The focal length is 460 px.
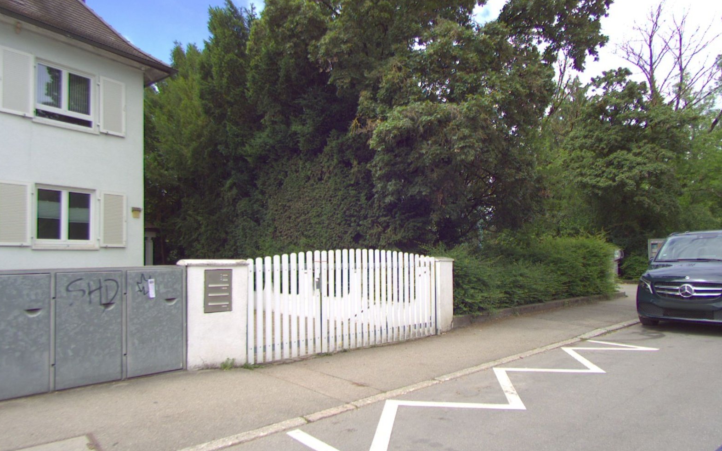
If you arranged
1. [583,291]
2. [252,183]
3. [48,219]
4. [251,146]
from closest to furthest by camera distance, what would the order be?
1. [48,219]
2. [583,291]
3. [251,146]
4. [252,183]

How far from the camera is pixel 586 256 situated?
41.0ft

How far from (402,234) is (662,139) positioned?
16111 mm

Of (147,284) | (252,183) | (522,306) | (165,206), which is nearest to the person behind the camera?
(147,284)

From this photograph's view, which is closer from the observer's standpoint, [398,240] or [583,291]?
[398,240]

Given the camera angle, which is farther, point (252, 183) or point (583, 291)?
point (252, 183)

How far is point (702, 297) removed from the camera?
7.88 m

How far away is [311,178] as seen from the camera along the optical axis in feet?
38.6

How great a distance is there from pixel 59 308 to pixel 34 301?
225mm

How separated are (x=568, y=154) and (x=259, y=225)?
64.2 feet

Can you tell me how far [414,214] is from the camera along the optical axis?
415 inches

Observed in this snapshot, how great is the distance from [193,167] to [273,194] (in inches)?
186

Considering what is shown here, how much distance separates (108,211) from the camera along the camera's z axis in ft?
38.8

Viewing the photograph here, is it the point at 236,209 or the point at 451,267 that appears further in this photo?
the point at 236,209

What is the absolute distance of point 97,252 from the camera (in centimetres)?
1159

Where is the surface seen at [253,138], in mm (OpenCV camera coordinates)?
(-2936, -2289, 12472)

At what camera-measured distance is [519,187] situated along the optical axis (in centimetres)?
995

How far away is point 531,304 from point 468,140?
179 inches

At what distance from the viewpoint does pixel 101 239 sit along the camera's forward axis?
11646mm

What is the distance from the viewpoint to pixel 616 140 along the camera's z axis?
65.7 ft

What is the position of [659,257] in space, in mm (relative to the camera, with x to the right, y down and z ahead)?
(5991, 630, 9296)

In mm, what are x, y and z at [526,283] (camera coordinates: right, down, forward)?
(3628, 1221, 10087)

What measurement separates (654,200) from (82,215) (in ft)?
67.0
